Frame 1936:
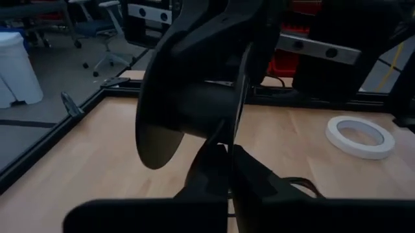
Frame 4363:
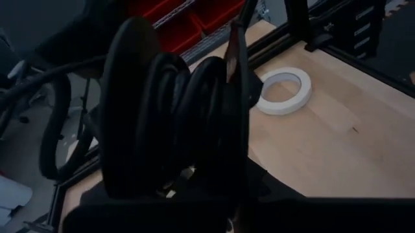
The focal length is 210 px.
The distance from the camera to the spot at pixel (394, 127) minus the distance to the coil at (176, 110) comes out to 21cm.
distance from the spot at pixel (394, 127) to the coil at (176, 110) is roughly 35cm
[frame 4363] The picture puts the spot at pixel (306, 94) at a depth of 38cm.
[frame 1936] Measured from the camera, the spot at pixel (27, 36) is 313cm away.
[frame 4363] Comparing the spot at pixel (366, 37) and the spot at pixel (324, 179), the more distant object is the spot at pixel (366, 37).
